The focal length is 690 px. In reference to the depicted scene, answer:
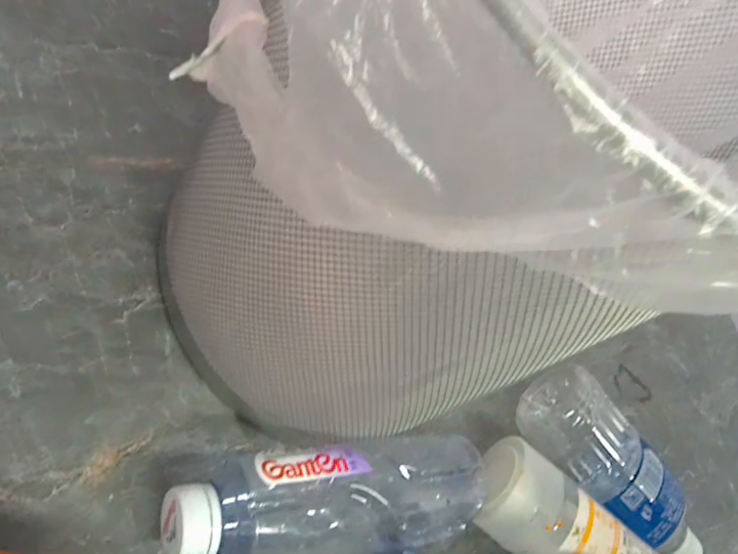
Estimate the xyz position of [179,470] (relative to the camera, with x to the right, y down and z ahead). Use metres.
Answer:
(-0.098, 0.093, 0.367)

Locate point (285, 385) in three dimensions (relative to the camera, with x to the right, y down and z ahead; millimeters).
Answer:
(-43, 51, 360)

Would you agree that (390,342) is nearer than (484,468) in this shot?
Yes

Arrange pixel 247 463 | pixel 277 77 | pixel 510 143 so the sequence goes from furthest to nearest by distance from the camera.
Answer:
pixel 247 463 > pixel 277 77 > pixel 510 143

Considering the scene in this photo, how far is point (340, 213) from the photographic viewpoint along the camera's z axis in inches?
9.42

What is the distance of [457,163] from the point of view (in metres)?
0.208

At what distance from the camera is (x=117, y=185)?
41.8cm

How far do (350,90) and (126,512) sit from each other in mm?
237

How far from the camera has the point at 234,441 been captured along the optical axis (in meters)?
0.391

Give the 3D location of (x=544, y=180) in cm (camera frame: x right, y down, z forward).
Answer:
(5.1, -2.7, 20.0)

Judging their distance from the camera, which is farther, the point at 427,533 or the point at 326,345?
the point at 427,533

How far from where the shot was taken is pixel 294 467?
34.4 cm

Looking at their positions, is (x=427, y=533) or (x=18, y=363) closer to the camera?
(x=18, y=363)

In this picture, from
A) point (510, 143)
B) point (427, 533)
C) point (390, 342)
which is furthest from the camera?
point (427, 533)

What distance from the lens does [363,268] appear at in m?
0.281

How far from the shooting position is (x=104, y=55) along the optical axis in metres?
0.455

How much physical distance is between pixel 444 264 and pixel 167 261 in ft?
0.629

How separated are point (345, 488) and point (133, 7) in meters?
0.347

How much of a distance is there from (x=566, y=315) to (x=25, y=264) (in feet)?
0.906

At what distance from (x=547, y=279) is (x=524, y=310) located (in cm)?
2.2

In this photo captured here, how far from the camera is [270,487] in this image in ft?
1.086

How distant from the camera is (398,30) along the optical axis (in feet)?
0.640

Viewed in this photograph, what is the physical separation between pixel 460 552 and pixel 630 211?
30.7 centimetres
